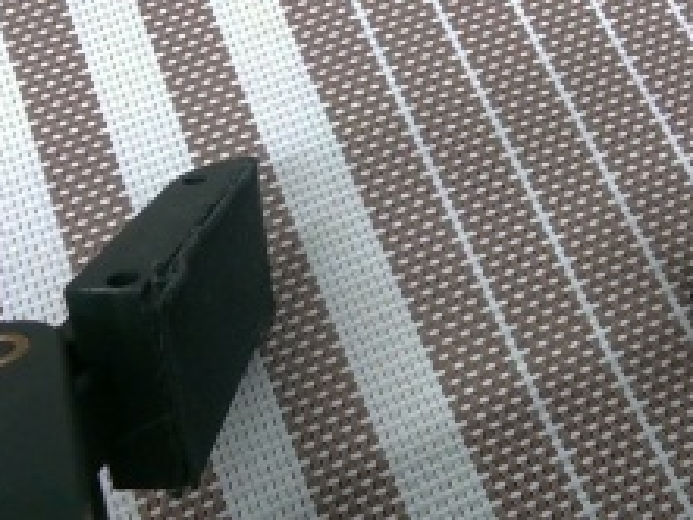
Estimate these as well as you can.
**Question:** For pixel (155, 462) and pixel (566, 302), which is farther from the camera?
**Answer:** Pixel (566, 302).

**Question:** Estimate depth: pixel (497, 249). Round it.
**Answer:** 12 cm.

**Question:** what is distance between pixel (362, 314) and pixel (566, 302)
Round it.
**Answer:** 4 cm.

